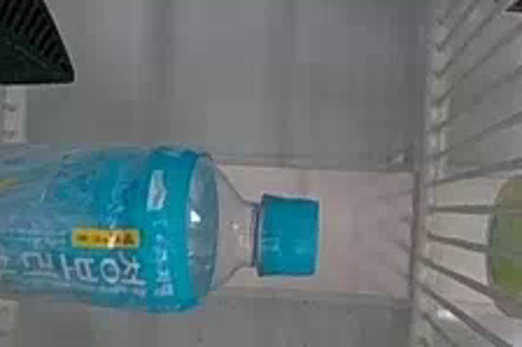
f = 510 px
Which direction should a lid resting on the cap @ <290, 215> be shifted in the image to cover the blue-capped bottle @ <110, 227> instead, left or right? left
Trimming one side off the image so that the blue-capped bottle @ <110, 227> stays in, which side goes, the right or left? right
